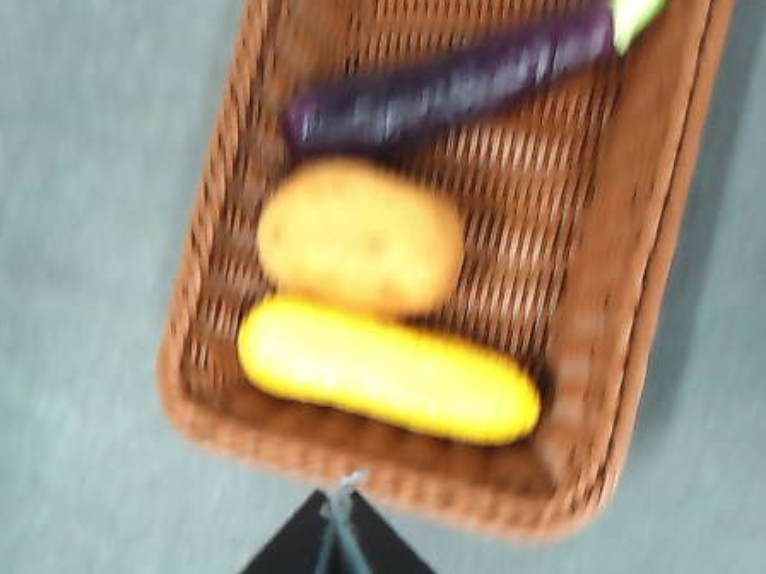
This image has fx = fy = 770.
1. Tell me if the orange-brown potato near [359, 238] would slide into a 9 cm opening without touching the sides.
Yes.
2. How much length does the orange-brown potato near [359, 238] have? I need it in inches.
3.4 in.
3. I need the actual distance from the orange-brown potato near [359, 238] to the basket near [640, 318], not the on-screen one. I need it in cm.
11.2 cm.
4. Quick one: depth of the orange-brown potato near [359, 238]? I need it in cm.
31.0 cm.
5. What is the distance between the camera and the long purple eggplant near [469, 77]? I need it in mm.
331 mm.
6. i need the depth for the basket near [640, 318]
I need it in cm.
28.9 cm.
